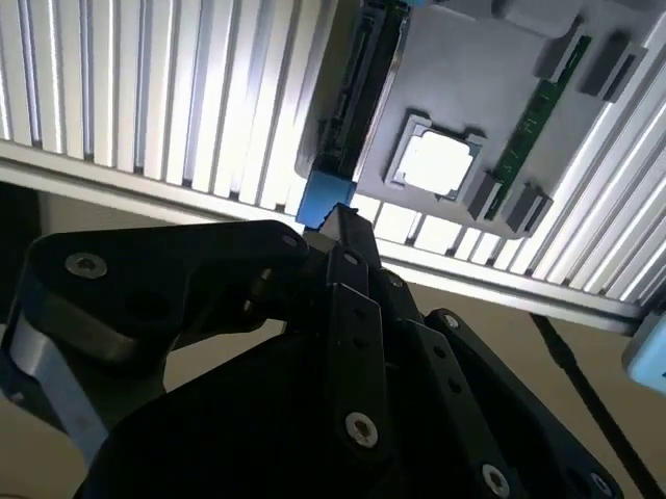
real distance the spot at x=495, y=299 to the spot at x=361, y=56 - 311 millimetres
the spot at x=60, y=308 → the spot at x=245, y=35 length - 278 millimetres
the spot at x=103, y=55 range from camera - 295 millimetres
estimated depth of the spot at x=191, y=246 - 89 millimetres
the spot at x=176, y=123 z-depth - 320 millimetres
